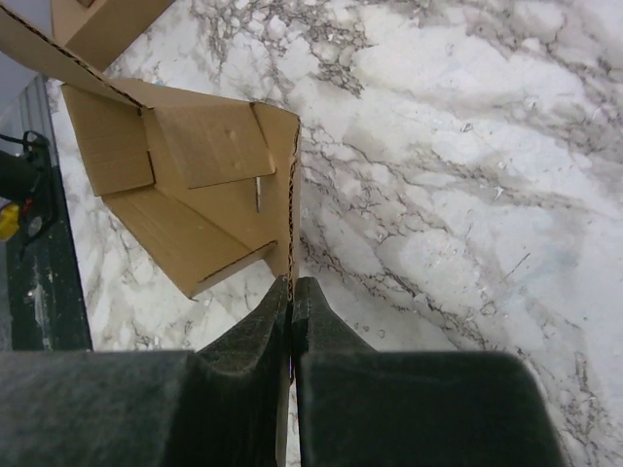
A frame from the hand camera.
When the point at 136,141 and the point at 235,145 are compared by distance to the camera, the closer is the point at 235,145.
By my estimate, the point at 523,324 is 23cm from the camera.
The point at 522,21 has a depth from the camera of 29cm.
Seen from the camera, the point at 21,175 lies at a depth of 54cm.
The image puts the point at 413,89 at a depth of 32cm.
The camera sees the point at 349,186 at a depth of 32cm.
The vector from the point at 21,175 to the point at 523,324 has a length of 65cm.
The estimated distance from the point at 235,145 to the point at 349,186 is 15cm.
